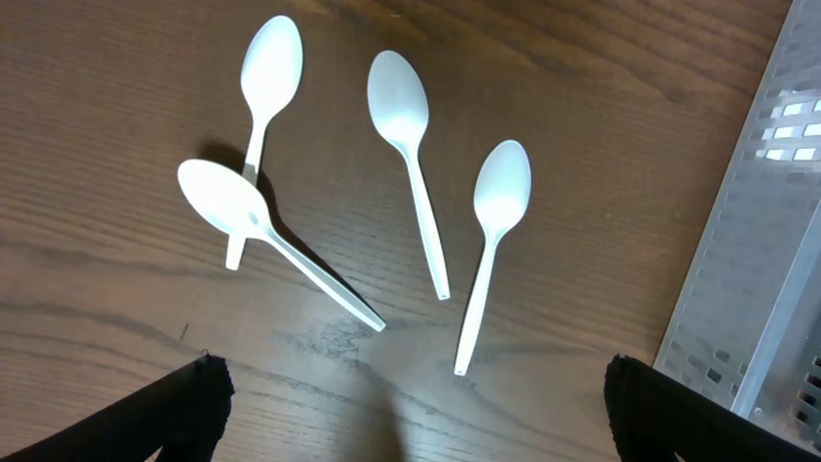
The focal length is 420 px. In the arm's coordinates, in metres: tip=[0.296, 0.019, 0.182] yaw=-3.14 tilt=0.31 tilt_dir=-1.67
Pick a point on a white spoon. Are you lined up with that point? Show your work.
White spoon: at (398, 102)
Spot straight below the gripper: (402, 239)
Offset right in the picture ~ -0.004 m
Offset up in the picture ~ 0.090 m
Picture right, in the arm's axes = (cos(yaw), sin(yaw)) = (cos(-3.14), sin(-3.14)) = (-1.000, -0.002)
Picture up, in the arm's axes = (-sin(yaw), cos(yaw)) = (0.002, -1.000)
Move = offset right * picture right + offset up * picture up = -0.004 * (-1.000, -0.002) + 0.090 * (0.002, -1.000) = (0.004, -0.090) m
New position = tip + move = (0.296, 0.019) + (0.004, -0.090) = (0.300, -0.071) m
Distance to move = sqrt(0.004**2 + (-0.090)**2) = 0.090 m
Lined up (within 0.02 m)? 0.090 >= 0.02, so no
